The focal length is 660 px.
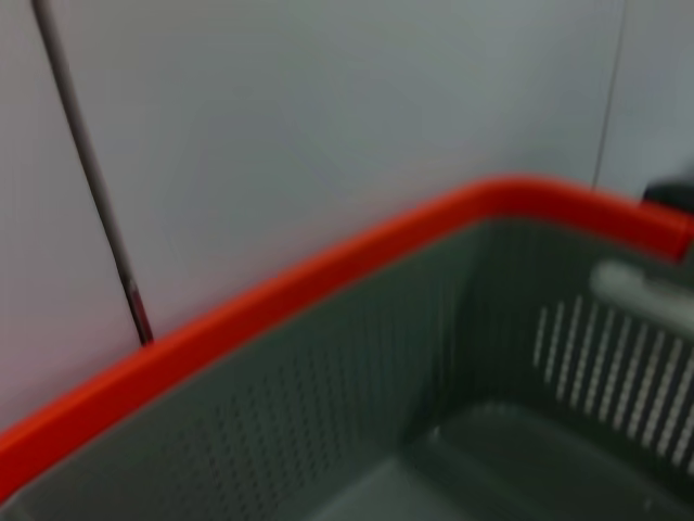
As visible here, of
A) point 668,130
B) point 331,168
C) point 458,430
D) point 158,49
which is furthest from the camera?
point 668,130

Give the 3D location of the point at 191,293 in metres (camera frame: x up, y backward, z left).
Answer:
(-0.014, -0.321, 0.072)

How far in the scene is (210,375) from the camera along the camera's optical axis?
0.320m

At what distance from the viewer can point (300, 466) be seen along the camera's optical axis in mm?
403

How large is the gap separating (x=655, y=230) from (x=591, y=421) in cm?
15.5

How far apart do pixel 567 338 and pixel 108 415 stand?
287mm

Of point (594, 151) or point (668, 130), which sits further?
point (668, 130)

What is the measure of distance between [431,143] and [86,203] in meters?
0.205

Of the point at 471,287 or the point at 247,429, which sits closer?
the point at 247,429

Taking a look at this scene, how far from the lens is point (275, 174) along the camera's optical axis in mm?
323

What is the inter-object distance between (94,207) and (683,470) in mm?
378

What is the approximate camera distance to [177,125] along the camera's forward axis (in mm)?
280

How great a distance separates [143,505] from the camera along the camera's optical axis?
12.73 inches

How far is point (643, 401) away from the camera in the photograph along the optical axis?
41.4 cm

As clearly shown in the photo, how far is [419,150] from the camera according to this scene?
38.9 centimetres

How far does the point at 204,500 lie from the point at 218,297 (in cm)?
11.2

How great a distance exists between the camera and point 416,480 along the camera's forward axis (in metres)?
0.450

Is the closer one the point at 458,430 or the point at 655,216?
the point at 655,216

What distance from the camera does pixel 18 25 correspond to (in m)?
0.229

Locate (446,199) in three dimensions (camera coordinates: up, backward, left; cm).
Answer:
(3.9, -38.8, -6.2)

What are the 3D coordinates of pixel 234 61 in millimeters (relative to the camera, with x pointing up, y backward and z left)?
(87, -284, 45)

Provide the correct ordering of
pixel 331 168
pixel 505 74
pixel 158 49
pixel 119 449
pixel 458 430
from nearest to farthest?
1. pixel 158 49
2. pixel 119 449
3. pixel 331 168
4. pixel 505 74
5. pixel 458 430

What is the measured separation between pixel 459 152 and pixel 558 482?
22.7 centimetres
